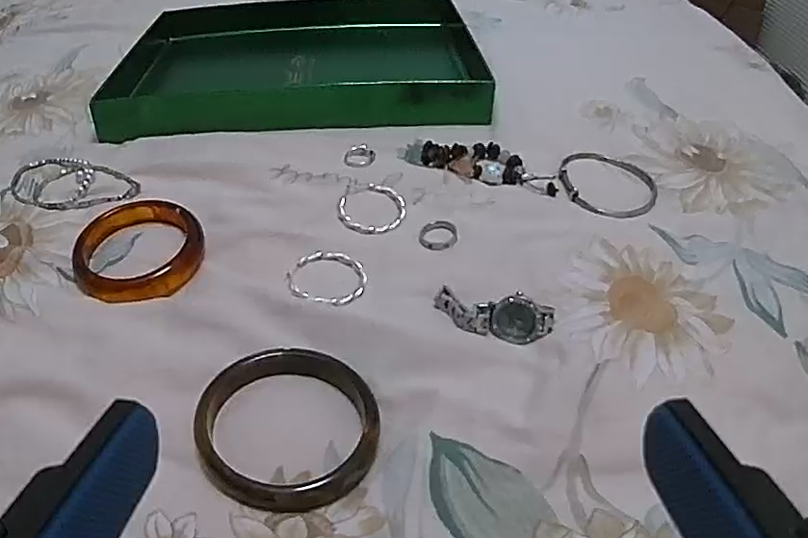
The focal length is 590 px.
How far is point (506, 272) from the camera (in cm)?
30.0
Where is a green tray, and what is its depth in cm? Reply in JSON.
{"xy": [373, 61], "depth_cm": 51.4}
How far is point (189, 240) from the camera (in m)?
0.301
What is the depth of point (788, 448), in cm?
20.7
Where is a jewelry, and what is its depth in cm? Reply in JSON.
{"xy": [330, 487], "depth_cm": 20.2}
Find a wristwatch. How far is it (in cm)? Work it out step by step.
Pixel: (517, 321)
Edge pixels: (435, 296), (552, 327)
Span in the image = sqrt((552 - 435)**2 + (327 - 296)**2) = 121 px
Real span ~ 5.8 cm
Distance = focal length * real span / span in the image = 590 * 5.8 / 121 = 28.3 cm
